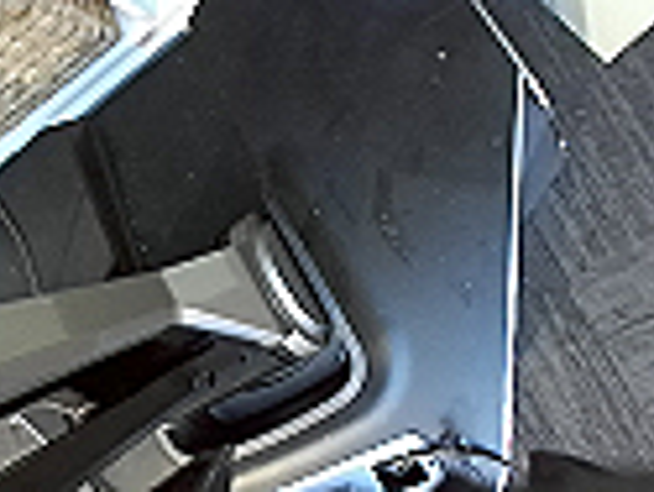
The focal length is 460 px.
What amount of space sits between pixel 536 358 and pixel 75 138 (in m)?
0.671

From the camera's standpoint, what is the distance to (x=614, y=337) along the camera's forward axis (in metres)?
0.632

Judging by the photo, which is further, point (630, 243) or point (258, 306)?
point (630, 243)

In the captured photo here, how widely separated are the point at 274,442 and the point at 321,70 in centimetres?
34.2

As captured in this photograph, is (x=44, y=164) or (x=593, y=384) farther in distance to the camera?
(x=593, y=384)

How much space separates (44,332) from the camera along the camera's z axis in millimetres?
176

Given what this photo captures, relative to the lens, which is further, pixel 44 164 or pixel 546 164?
pixel 44 164

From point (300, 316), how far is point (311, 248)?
8.8 cm

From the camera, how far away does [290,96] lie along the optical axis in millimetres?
435

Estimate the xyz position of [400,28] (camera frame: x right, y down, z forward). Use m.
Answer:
(0.065, -0.192, 0.408)

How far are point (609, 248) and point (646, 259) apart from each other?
45 mm

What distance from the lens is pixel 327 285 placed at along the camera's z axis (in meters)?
0.389

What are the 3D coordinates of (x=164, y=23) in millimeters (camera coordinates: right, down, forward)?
(-247, -339, 684)

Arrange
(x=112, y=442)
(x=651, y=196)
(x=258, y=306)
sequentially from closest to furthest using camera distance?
1. (x=112, y=442)
2. (x=258, y=306)
3. (x=651, y=196)

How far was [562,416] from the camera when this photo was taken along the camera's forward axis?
65.0cm

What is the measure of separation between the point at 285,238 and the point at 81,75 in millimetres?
544

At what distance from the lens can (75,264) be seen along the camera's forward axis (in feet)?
1.639

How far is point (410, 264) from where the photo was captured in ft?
1.297

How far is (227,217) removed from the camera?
47.4 cm

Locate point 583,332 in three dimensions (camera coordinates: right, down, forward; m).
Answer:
(0.353, 0.119, 0.641)

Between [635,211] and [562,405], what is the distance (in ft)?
0.926

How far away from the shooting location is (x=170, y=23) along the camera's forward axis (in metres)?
0.685

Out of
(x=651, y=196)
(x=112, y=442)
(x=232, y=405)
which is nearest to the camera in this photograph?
(x=112, y=442)
